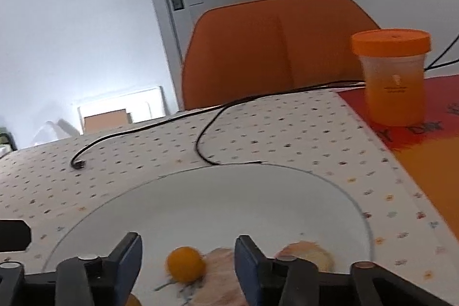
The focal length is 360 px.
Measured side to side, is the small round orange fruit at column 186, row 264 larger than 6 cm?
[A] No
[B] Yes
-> [A]
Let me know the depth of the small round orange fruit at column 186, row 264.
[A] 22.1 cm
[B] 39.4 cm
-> [A]
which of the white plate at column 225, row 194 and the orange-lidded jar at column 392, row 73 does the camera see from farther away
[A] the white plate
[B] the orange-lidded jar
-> [B]
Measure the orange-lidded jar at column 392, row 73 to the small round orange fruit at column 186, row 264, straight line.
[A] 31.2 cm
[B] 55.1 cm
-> [A]
